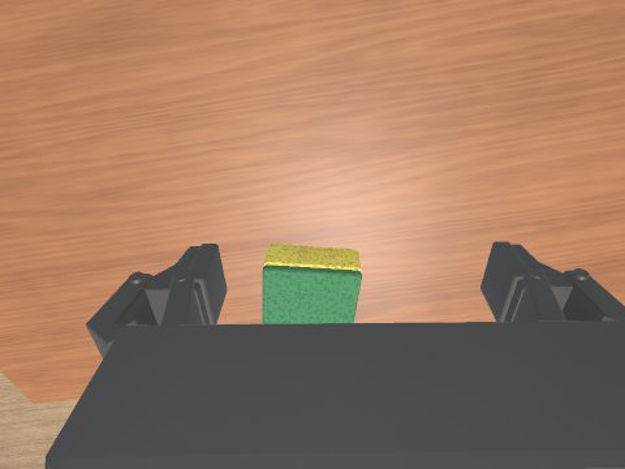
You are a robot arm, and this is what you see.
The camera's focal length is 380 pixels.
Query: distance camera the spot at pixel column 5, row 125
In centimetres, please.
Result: 23.4 cm.
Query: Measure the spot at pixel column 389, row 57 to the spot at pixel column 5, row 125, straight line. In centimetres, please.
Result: 22.5 cm.
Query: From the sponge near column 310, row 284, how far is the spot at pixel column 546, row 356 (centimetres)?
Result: 18.4 cm.
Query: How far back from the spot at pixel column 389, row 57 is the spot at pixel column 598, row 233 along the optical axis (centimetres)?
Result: 6.0 cm.
